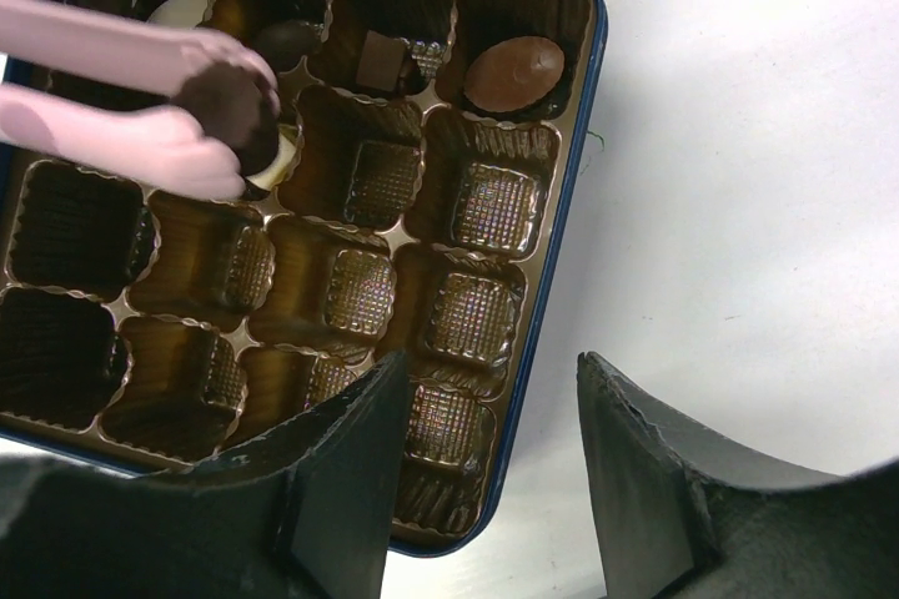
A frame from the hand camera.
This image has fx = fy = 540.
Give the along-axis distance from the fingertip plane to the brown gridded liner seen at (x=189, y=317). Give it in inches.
1.2 in more.
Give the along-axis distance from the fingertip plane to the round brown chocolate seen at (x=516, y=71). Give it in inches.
4.0 in more.
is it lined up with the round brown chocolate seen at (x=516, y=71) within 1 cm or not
no
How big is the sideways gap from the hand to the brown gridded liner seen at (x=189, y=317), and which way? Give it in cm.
Maybe 10.3 cm left.
